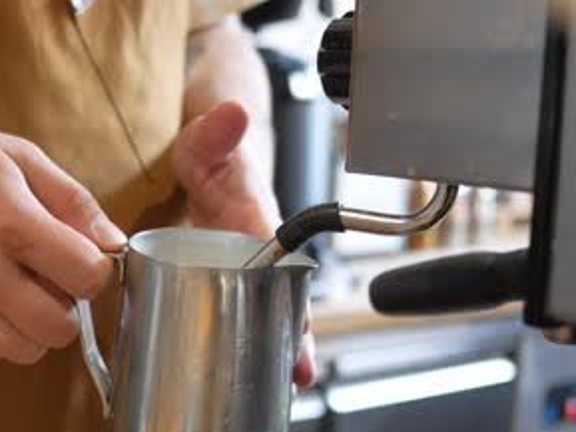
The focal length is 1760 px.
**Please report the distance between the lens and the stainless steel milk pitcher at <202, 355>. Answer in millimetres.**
833 millimetres

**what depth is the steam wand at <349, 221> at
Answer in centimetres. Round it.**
78 centimetres

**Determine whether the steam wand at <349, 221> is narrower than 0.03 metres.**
Yes

